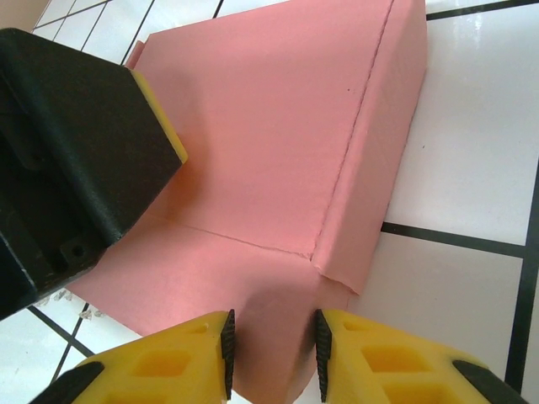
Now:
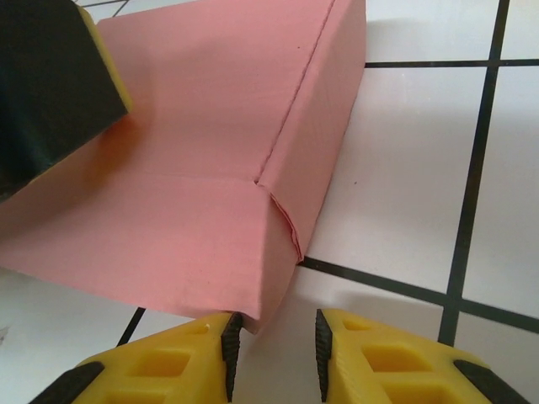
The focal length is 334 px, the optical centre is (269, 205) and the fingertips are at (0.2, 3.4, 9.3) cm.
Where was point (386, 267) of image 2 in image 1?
[462, 224]
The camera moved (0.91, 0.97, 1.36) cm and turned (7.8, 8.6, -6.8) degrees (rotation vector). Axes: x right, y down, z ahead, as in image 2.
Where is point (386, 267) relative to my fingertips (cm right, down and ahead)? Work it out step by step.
In image 1: (462, 224)
Lens distortion: small
Without the rotation = (462, 224) rotated by (-7.8, -8.6, 6.8) degrees = (397, 286)
Shift in y = 286 - 267 = 19 px
Pixels from centre = 286 - 205 = 81 px
Depth = (focal length · move down - pixels from centre · move ahead) / shift = (334 · 0.97 - 81 · 1.36) / 19 = (323.98 - 110.16) / 19 = 213.82 / 19 = 11.3 cm
Right of the camera = (x - centre x) · depth / focal length = (386 - 269) · 11.3 / 334 = 4.0 cm
Down from the camera = (y - centre y) · depth / focal length = (267 - 205) · 11.3 / 334 = 2.1 cm
Offset = (right, down, depth) - fingertips = (4.0, 2.1, 11.3) - (0.2, 3.4, 9.3) = (3.8, -1.3, 2.0) cm
If I closed now, would that point be between the fingertips? no
